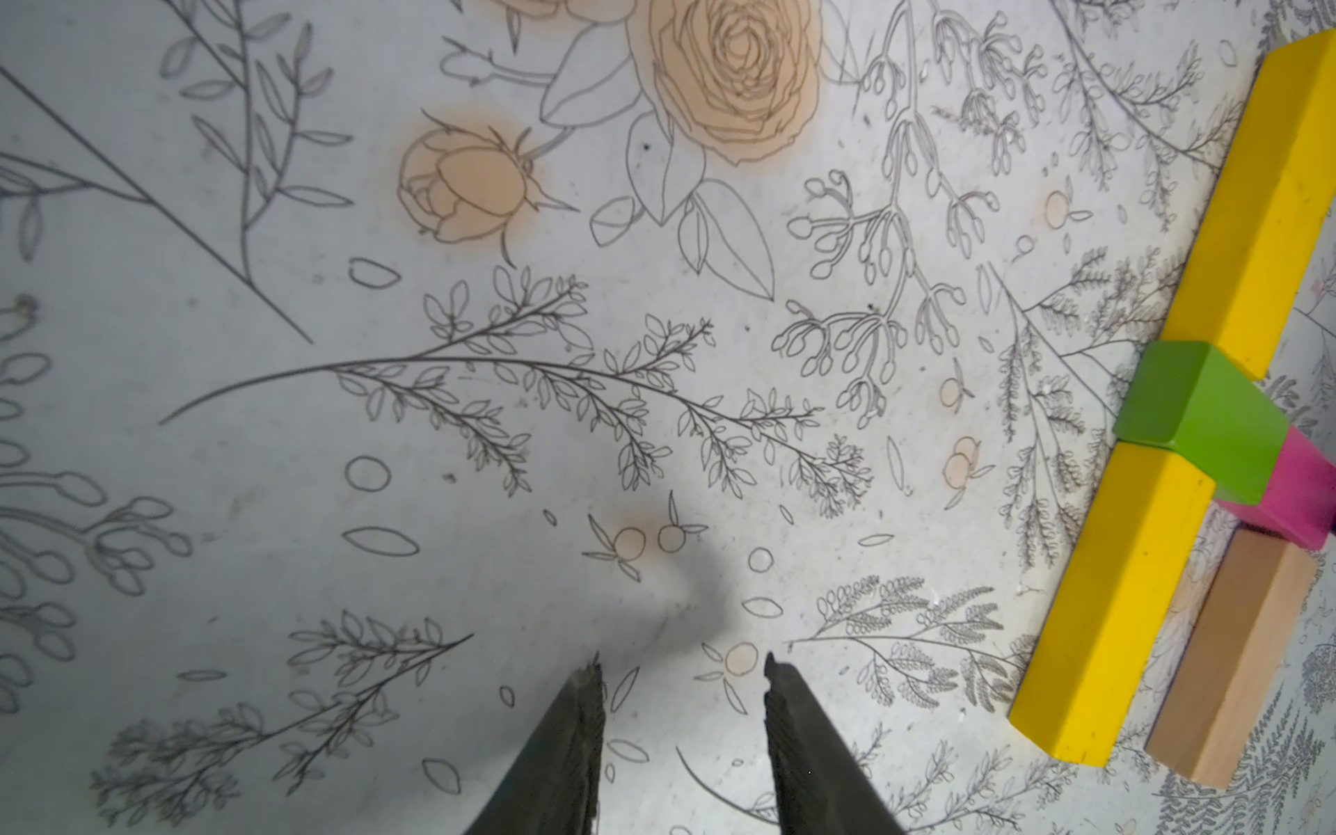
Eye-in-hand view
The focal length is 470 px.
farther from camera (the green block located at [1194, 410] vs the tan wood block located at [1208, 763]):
the tan wood block
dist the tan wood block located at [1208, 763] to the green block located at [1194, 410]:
14 centimetres
